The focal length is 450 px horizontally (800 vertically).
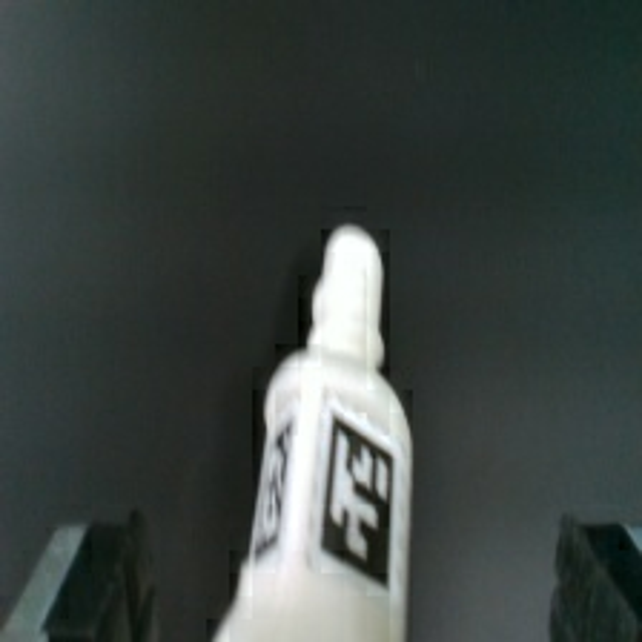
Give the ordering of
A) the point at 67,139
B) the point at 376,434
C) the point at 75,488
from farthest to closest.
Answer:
the point at 67,139, the point at 75,488, the point at 376,434

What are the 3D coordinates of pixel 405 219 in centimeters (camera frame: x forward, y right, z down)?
(18.5, 3.3, -2.2)

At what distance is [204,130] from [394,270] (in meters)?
0.081

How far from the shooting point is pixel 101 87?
0.178m

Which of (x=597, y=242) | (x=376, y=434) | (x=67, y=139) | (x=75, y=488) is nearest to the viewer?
(x=376, y=434)

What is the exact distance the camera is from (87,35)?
181 mm

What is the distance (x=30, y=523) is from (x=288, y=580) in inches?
3.60

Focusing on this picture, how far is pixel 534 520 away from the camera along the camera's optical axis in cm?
16.6

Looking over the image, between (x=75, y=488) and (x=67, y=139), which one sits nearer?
(x=75, y=488)

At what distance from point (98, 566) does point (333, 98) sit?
14.6cm

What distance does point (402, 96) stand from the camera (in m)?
0.197

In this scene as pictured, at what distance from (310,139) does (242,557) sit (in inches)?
3.77

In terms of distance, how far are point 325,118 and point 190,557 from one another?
109 mm

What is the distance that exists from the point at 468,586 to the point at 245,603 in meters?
0.085

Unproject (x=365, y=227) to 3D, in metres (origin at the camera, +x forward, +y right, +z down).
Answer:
(0.181, 0.016, -0.020)

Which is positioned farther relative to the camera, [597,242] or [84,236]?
[597,242]

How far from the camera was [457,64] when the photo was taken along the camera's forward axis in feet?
0.671

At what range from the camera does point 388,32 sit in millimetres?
203

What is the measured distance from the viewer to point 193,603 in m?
0.144

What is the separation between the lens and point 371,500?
0.389ft

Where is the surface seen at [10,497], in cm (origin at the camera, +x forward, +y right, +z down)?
(14.3, -10.0, 3.2)

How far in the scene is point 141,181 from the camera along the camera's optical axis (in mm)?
172
